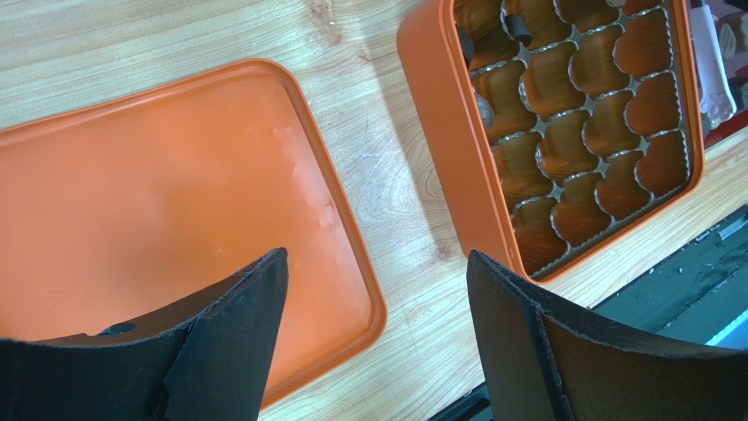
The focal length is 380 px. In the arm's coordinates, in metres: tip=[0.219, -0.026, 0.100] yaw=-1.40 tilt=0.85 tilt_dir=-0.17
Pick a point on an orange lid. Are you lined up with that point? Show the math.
Orange lid: at (172, 180)
Spot straight below the gripper: (325, 232)
Offset right in the picture: about -0.083 m
Offset up in the picture: about 0.031 m
Picture right, in the arm's axes = (cos(yaw), sin(yaw)) = (cos(-1.40), sin(-1.40)) = (0.170, -0.985)
Picture up, in the arm's axes = (-sin(yaw), cos(yaw)) = (0.985, 0.170)
Move = offset right * picture right + offset up * picture up = -0.083 * (0.170, -0.985) + 0.031 * (0.985, 0.170) = (0.016, 0.087) m
New position = tip + move = (0.219, -0.026) + (0.016, 0.087) = (0.235, 0.061) m
Length of the move = sqrt(0.016^2 + 0.087^2) = 0.088 m
Lined up (within 0.02 m)? 0.088 >= 0.02, so no
